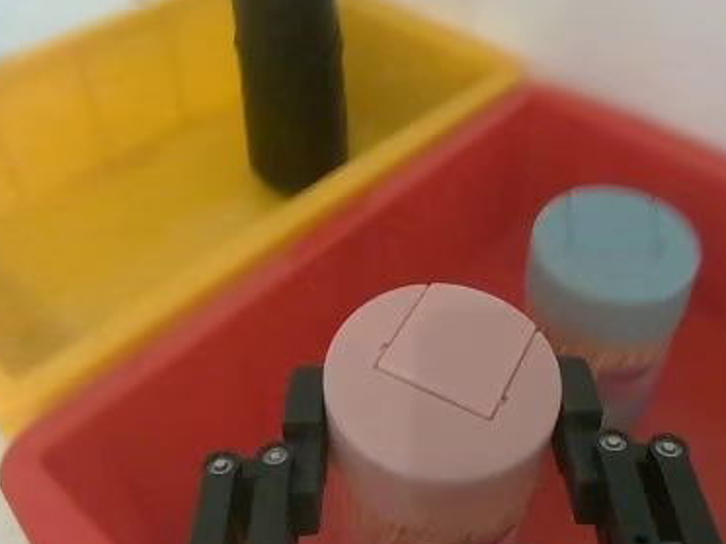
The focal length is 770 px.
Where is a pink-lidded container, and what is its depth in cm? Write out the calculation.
Position in the image: (434, 408)
Edges: (329, 424), (558, 406)
Span in the image = sqrt((558 - 329)**2 + (424 - 406)**2) = 230 px
Real span ~ 4.4 cm
Distance = focal length * real span / span in the image = 770 * 4.4 / 230 = 14.7 cm
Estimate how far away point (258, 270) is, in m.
0.237
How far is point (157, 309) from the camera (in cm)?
22.1
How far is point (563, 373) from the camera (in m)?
0.159
